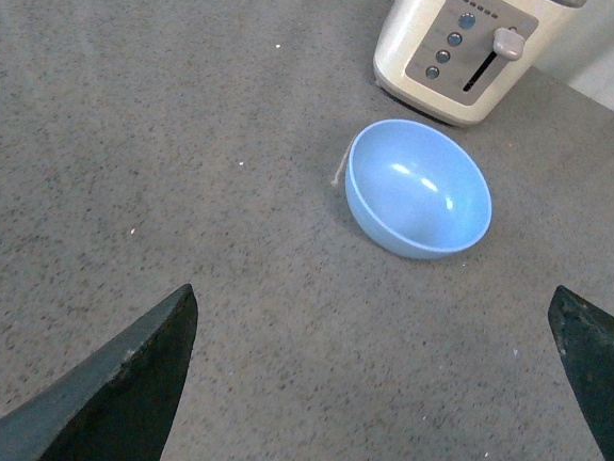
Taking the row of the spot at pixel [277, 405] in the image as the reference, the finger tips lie above it.
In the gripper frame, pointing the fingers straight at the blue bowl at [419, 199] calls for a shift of 8 centimeters right and 12 centimeters down.
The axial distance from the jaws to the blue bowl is 28 centimeters.
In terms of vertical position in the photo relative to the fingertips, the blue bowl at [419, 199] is further up.
